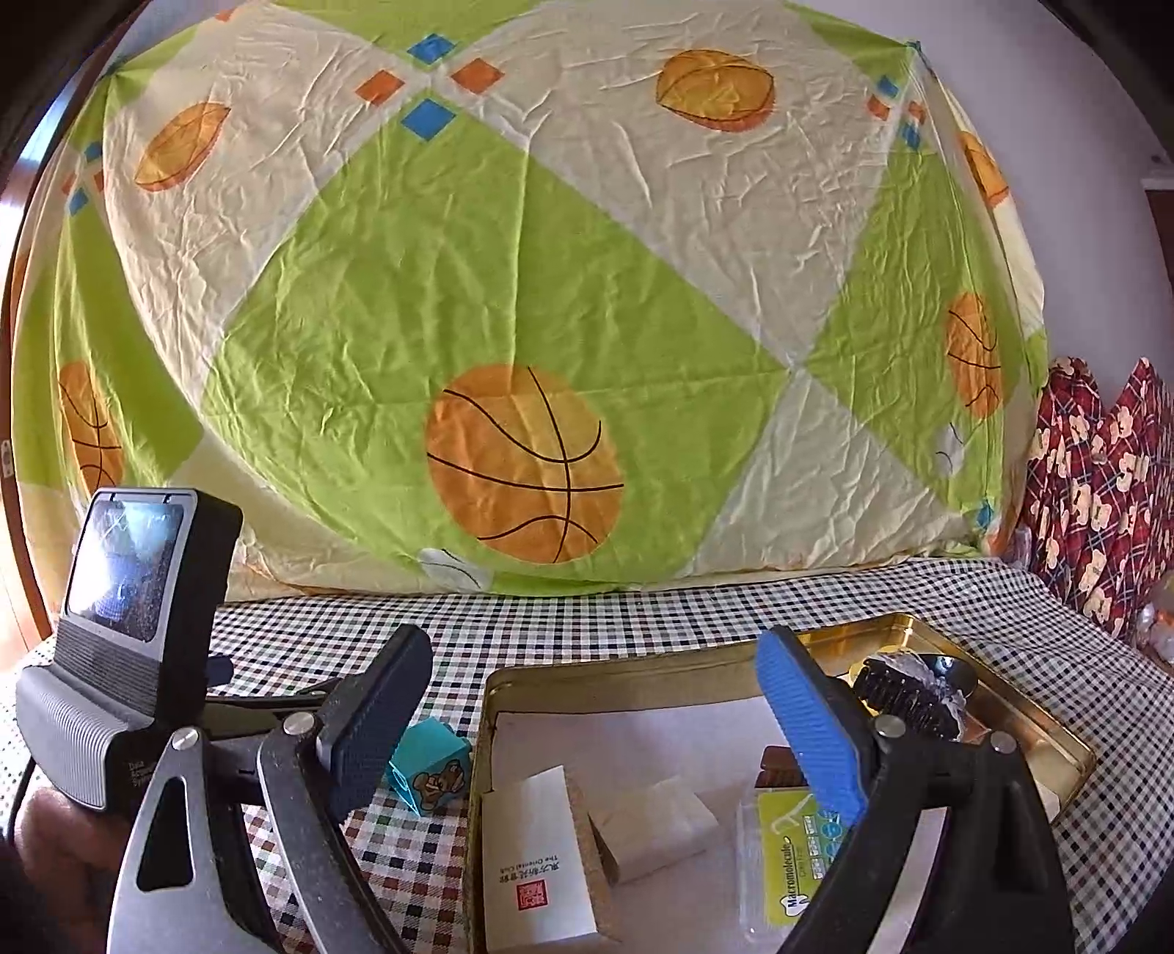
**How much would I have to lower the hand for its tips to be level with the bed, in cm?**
12.3 cm.

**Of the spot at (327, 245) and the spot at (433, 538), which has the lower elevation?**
The spot at (433, 538).

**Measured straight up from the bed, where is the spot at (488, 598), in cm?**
0.0 cm.

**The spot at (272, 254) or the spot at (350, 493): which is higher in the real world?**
The spot at (272, 254).

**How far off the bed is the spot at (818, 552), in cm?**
3.1 cm.

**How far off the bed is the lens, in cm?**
19.3 cm.

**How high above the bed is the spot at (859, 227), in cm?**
37.6 cm.

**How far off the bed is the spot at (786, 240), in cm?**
33.5 cm.

